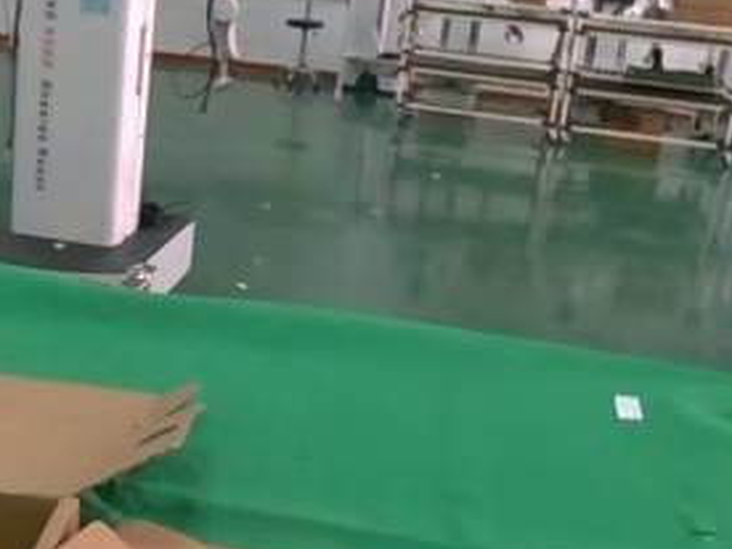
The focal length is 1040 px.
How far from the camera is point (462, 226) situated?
418.7cm

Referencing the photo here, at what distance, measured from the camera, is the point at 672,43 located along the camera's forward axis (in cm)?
605.1

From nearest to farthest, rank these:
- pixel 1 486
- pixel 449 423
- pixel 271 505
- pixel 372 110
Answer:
pixel 1 486 → pixel 271 505 → pixel 449 423 → pixel 372 110

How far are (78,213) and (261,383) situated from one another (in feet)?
6.730

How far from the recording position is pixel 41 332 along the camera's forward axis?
2.387ft

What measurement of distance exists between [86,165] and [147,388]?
6.638 feet

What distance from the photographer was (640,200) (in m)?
4.971

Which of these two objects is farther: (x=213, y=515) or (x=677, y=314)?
(x=677, y=314)

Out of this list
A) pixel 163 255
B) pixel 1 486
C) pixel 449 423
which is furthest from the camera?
pixel 163 255

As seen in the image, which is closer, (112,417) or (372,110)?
(112,417)

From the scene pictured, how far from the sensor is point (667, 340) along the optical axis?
3264mm

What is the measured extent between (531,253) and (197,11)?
3.139 m

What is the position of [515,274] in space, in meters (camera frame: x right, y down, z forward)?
(0.516, -0.002, 3.720)

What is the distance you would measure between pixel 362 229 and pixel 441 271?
1.525 ft

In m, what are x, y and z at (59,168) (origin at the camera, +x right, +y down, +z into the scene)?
(-0.779, -0.270, 2.577)

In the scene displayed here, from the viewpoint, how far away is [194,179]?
4414 mm

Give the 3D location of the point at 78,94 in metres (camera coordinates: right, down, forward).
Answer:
(-0.713, -0.447, 2.512)

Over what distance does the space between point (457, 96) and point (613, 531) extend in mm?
5914

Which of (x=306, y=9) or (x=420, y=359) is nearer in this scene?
(x=420, y=359)

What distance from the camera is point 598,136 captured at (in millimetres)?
6122

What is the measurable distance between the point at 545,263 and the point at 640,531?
333.6cm

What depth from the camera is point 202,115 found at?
5.553 m

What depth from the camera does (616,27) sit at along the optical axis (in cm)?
587.6
